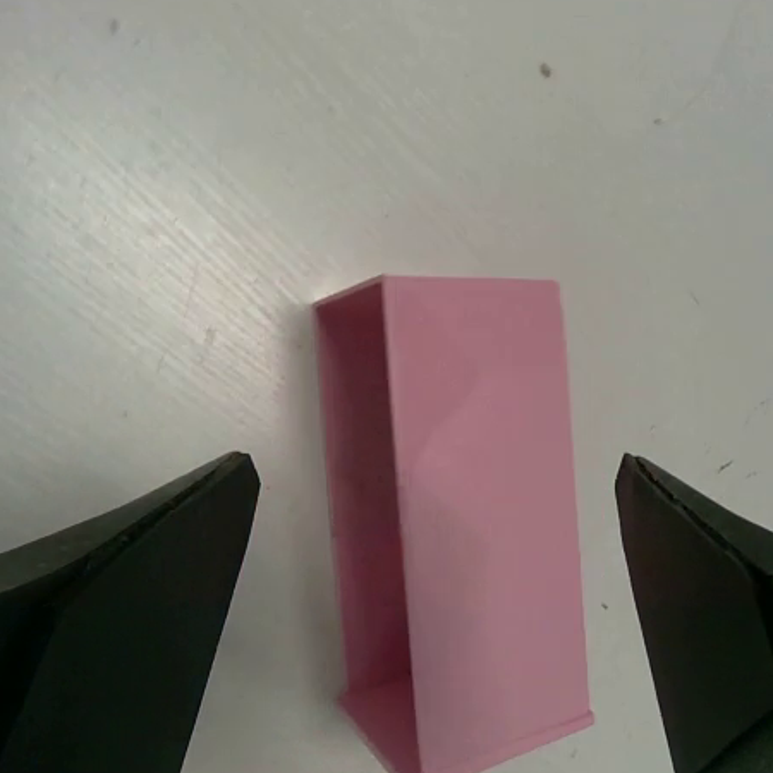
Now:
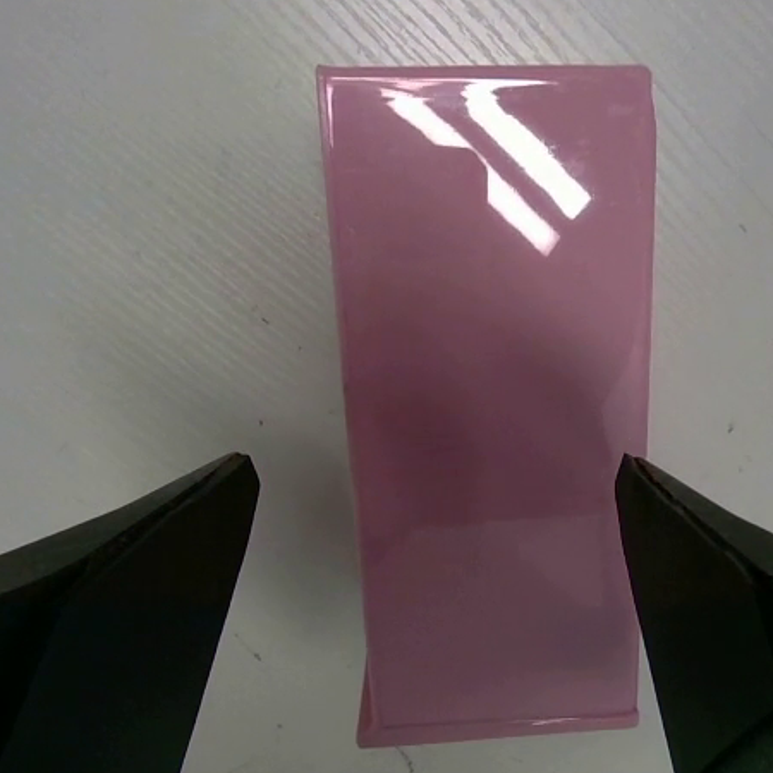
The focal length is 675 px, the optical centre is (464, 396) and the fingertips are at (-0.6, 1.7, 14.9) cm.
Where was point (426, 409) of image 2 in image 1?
[451, 496]
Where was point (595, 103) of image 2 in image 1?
[532, 300]
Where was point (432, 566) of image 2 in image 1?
[455, 620]
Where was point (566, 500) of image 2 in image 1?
[538, 551]
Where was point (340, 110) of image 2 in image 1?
[396, 297]
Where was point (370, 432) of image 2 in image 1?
[416, 517]
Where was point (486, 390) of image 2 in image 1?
[486, 478]
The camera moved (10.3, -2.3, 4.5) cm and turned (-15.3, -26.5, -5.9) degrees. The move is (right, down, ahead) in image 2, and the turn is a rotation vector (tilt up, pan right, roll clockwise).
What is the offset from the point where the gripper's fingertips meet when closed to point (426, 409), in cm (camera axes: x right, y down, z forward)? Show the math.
In image 1: (451, 496)
Lens distortion: small
With the camera's turn undone = (451, 496) rotated by (15.3, 26.5, 5.9) degrees = (783, 328)
Shift in x = 783 - 426 = 357 px
Pixels from centre = 783 - 464 = 319 px
Depth = (focal length × move right - pixels from centre × move ahead) / shift = (675 × 10.3 - 319 × 4.5) / 357 = (6952.5 - 1435.5) / 357 = 5517 / 357 = 15.5 cm
Right of the camera = (x - centre x) × depth / focal length = (426 - 464) × 15.5 / 675 = -0.9 cm
Down from the camera = (y - centre y) × depth / focal length = (409 - 396) × 15.5 / 675 = 0.3 cm
Offset = (right, down, depth) - fingertips = (-0.9, 0.3, 15.5) - (-0.6, 1.7, 14.9) = (-0.3, -1.4, 0.6) cm
Between the fingers? maybe
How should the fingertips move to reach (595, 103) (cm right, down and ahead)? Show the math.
In image 1: (532, 300)
Lens distortion: small
With the camera's turn undone = (532, 300) rotated by (15.3, 26.5, 5.9) degrees = (940, 91)
Shift in x = 940 - 595 = 345 px
Pixels from centre = 940 - 464 = 476 px
Depth = (focal length × move right - pixels from centre × move ahead) / shift = (675 × 10.3 - 476 × 4.5) / 345 = (6952.5 - 2142) / 345 = 4810.5 / 345 = 13.9 cm
Right of the camera = (x - centre x) × depth / focal length = (595 - 464) × 13.9 / 675 = 2.7 cm
Down from the camera = (y - centre y) × depth / focal length = (103 - 396) × 13.9 / 675 = -6.0 cm
Offset = (right, down, depth) - fingertips = (2.7, -6.0, 13.9) - (-0.6, 1.7, 14.9) = (3.3, -7.7, -1.0) cm
Between the fingers? no
